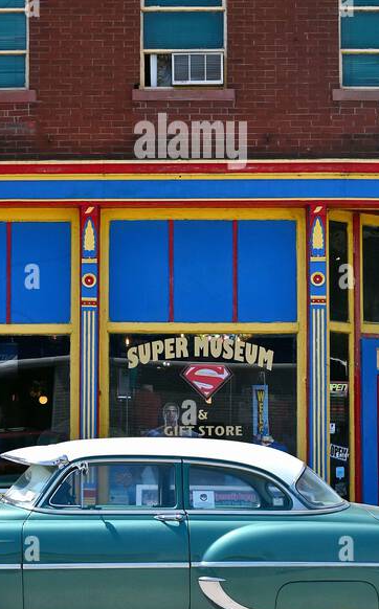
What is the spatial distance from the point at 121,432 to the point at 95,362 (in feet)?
2.60

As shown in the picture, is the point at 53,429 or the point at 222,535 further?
the point at 53,429

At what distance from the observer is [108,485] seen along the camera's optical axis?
41.6ft

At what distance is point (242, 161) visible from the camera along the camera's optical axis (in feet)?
57.6

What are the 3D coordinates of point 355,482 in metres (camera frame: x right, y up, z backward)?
(1.73, -1.86, -18.07)

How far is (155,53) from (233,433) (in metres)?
4.04

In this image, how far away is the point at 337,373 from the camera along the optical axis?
17.9 meters

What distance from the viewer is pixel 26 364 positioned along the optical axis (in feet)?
58.1

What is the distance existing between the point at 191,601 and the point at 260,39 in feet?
23.7

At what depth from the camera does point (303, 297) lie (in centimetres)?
1775

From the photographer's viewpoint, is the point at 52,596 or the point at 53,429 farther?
the point at 53,429

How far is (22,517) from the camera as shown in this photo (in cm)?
1248

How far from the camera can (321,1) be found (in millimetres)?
17843

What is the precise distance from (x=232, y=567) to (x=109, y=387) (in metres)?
5.42

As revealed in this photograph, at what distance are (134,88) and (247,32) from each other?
4.34 ft

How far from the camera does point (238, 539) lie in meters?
12.5

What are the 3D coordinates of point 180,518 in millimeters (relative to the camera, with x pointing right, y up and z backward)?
(-65, -1552, -12592)

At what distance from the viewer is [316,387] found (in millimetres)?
17610

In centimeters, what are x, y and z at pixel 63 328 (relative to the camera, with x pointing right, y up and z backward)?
(-130, -24, -1771)

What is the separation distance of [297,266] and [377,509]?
488 cm

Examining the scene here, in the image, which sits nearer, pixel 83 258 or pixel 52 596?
pixel 52 596
